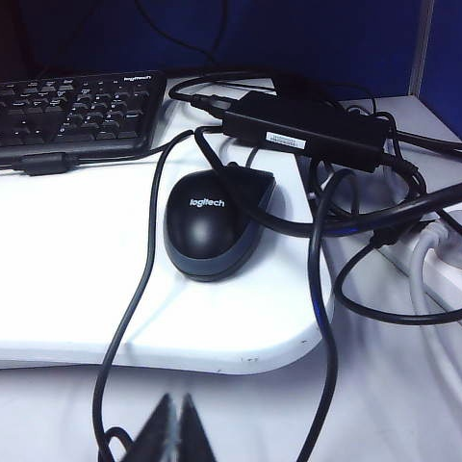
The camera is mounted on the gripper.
gripper right or left of the power adapter at pixel (308, 130)?
=> Left
Which horizontal direction in the frame leads the power adapter at pixel (308, 130) to the mouse at pixel (214, 220)?
=> Left
Would the gripper's fingertips stop short of the mouse at pixel (214, 220) on a forward move of 30cm? True or false?
=> False
